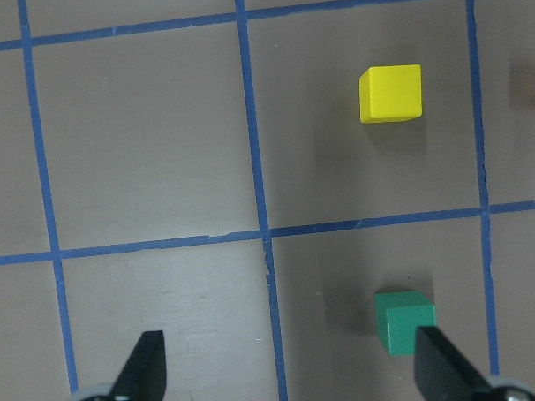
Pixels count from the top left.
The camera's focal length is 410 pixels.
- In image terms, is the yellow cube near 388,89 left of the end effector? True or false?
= False
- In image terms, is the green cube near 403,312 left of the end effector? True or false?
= False
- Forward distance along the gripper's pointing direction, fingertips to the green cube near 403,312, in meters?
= 0.240
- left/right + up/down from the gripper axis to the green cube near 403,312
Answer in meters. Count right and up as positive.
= 0.133, -0.091
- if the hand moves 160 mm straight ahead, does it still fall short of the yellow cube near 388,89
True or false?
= True
